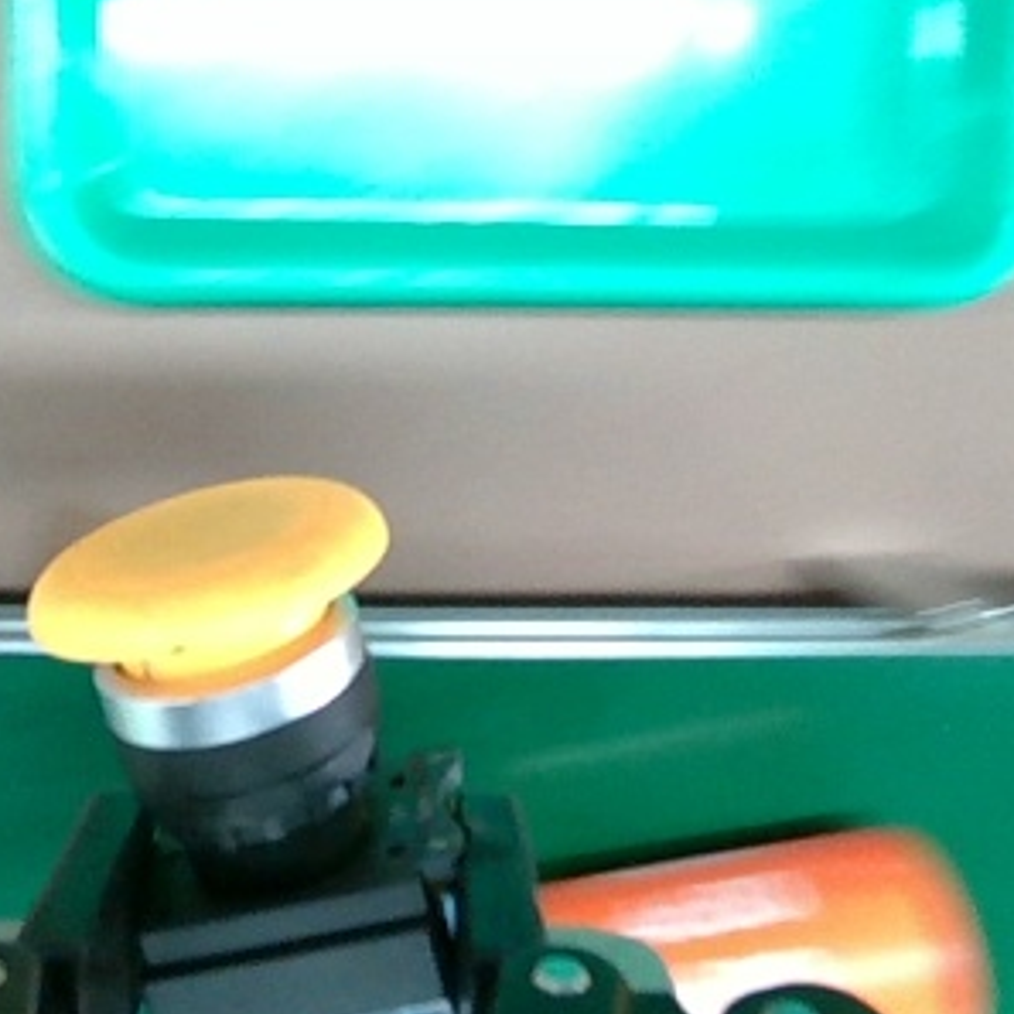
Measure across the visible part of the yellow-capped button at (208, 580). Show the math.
Real size ~ 3.8 cm
Opposite edges: (29, 595), (373, 567)
Apparent size = sqrt((373 - 29)**2 + (595 - 567)**2) = 345 px
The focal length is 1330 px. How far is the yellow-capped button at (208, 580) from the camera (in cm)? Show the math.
Distance = focal length * real size / apparent size = 1330 * 3.8 / 345 = 14.6 cm
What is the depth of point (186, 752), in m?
0.137
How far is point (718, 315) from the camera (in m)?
0.347
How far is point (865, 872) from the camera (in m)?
0.283
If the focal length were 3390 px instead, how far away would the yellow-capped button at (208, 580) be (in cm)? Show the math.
Distance = focal length * real size / apparent size = 3390 * 3.8 / 345 = 37.3 cm
